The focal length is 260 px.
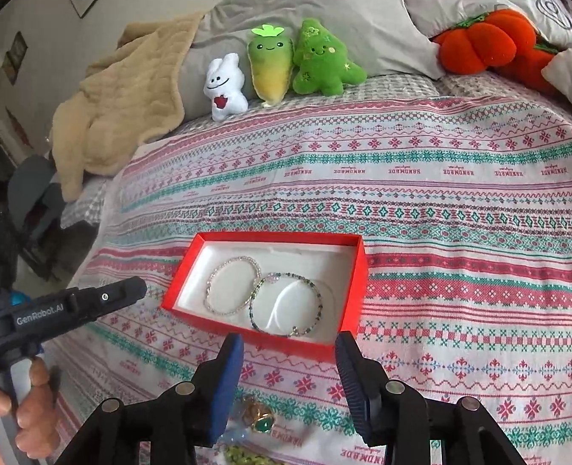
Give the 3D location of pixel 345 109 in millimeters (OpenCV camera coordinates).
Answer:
(92, -201, 381)

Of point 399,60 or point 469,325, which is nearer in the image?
point 469,325

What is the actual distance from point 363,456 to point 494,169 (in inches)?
12.95

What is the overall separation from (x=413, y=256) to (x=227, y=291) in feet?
0.57

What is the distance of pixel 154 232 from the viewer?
0.39 m

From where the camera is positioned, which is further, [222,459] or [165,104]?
[165,104]

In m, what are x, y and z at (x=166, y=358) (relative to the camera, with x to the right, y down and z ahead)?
(-0.133, 0.134, 0.241)

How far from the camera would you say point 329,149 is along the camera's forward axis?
35.2cm

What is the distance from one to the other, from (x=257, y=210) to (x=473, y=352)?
0.28 metres

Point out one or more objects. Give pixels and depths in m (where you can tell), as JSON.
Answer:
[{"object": "dark green bead bracelet", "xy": [286, 303]}, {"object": "beige blanket", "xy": [115, 105], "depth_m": 0.760}, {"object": "clear bead bracelet", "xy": [232, 284]}, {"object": "green stone", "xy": [261, 424], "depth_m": 0.161}]

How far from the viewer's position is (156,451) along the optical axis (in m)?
0.04

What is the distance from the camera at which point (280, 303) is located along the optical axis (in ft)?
0.68

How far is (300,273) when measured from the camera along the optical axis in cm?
21.8

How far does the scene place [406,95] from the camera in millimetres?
427

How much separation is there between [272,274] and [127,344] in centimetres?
22.1

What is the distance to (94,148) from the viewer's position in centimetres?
79.7

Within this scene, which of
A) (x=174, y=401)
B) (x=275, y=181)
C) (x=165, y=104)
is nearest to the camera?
(x=174, y=401)

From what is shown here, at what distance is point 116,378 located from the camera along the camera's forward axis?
0.23m
